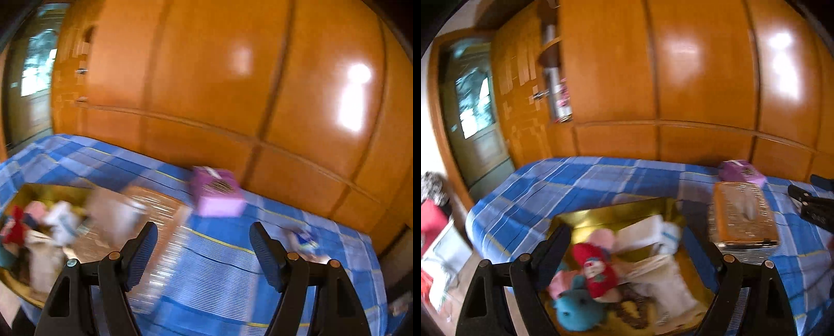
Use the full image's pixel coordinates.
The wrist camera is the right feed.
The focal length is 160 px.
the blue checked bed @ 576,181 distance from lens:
21.4 in.
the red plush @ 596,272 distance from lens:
7.3 in.
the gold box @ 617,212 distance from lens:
14.0 in.
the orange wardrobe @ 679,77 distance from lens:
17.0 in.
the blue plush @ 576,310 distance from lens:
5.8 in.
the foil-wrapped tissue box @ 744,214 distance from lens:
7.9 in.
